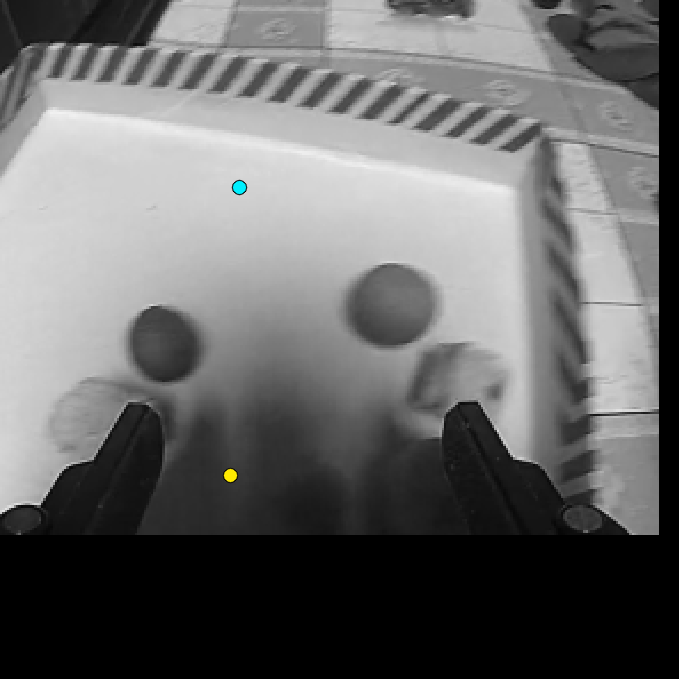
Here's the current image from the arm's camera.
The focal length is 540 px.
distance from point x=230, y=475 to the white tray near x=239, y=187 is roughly 4.4 inches
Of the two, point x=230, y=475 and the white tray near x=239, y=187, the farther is the white tray near x=239, y=187.
